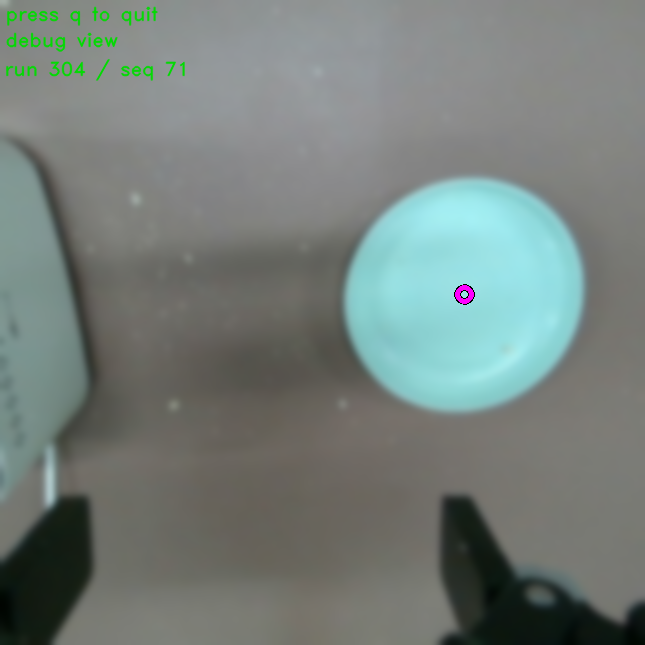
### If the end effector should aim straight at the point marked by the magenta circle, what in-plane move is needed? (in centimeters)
Right: 14.6 cm, then up: 2.2 cm

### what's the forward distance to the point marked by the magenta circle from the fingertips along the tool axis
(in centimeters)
Around 34.8 cm

